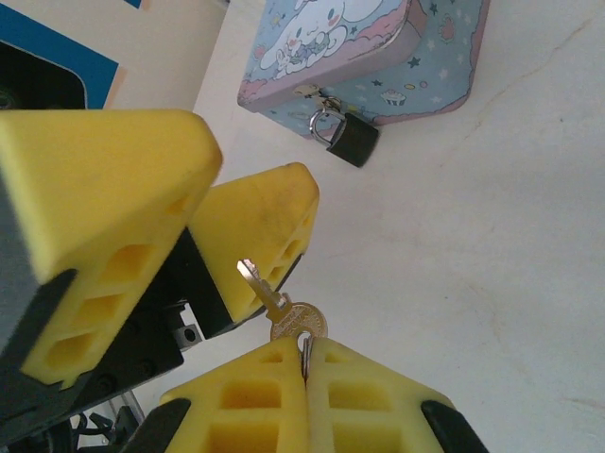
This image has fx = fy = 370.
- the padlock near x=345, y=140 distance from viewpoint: 27.3 centimeters
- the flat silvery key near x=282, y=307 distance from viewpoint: 9.6 centimeters
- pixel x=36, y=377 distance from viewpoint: 7.3 centimeters
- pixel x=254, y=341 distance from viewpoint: 33.2 centimeters
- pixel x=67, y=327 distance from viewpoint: 7.0 centimeters
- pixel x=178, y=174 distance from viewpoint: 7.0 centimeters
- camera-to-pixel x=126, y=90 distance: 66.8 centimeters
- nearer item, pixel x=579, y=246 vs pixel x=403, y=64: pixel x=579, y=246
